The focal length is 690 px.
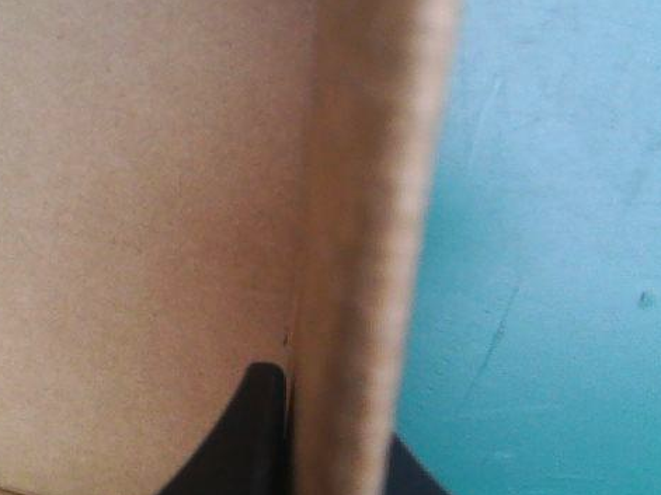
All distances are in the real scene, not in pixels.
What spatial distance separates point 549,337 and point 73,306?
0.410ft

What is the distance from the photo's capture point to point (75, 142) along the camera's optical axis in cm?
17.1

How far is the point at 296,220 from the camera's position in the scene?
176 mm

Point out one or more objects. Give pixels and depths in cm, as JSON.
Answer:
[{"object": "box", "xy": [58, 181], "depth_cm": 17.4}]

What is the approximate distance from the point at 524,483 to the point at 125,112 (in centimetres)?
14.5

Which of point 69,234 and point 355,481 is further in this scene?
point 69,234

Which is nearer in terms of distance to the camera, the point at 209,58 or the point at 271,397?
the point at 271,397

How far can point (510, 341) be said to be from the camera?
185 mm

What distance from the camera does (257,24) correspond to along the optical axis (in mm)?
163

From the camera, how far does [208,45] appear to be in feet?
0.54

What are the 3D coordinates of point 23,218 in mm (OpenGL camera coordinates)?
(-79, 8, -176)

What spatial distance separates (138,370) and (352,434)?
10.8 cm

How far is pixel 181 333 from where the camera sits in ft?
0.60

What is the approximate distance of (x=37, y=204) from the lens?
0.17 metres

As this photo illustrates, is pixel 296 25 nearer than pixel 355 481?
No

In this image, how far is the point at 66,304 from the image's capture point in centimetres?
18.2

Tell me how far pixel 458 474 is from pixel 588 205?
0.266 feet

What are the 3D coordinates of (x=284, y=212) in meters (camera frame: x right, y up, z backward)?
(-0.012, 0.009, -0.175)
